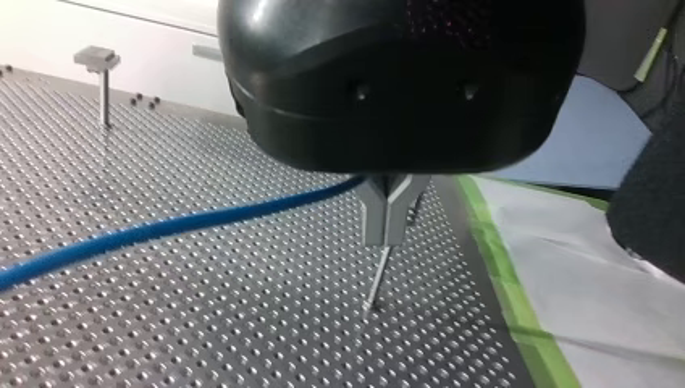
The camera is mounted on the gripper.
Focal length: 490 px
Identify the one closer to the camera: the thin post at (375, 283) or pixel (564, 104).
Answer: The thin post at (375, 283).
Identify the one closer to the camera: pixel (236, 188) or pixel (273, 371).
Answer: Pixel (273, 371).
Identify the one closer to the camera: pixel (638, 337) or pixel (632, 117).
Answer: Pixel (638, 337).
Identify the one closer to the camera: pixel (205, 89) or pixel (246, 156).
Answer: Pixel (246, 156).
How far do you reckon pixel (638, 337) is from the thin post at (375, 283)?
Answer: 13.4 in.
